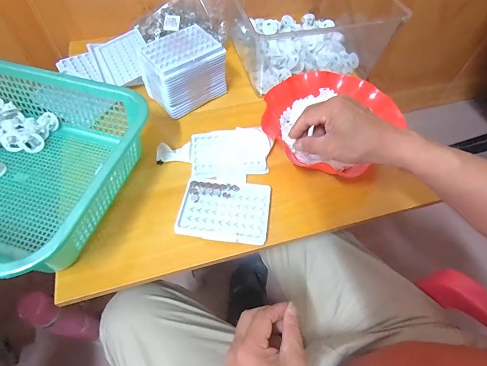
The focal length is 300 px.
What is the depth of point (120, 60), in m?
0.615
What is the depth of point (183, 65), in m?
0.522
